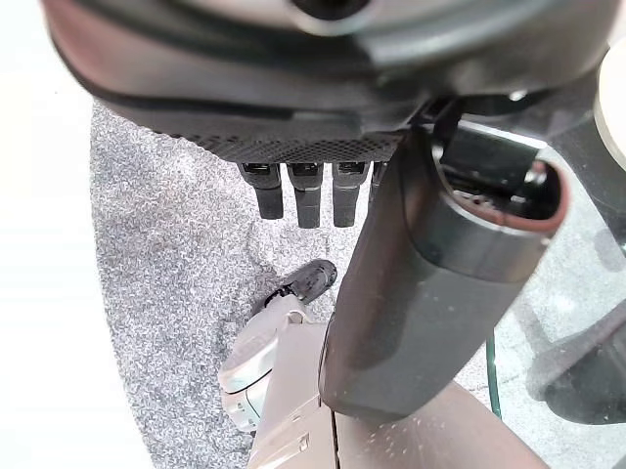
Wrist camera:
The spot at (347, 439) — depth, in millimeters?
118 mm

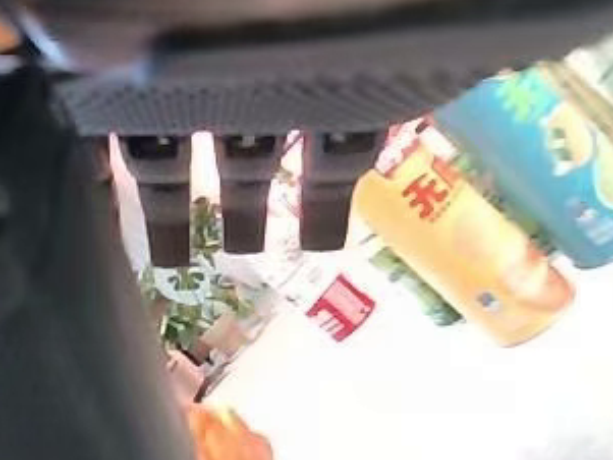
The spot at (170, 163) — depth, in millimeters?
139 mm

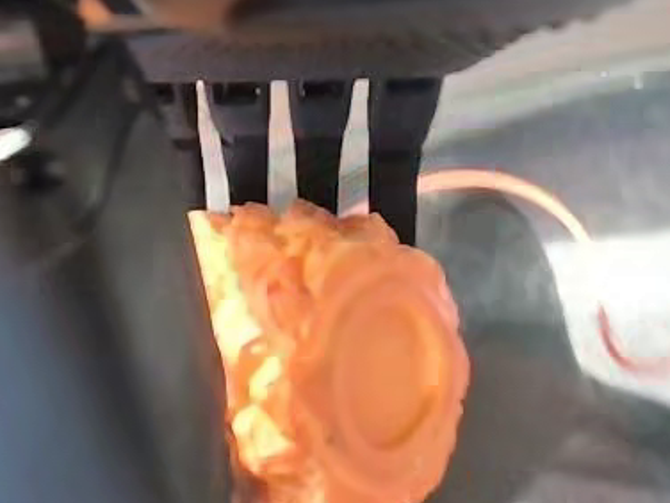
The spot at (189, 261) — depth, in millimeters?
67 mm

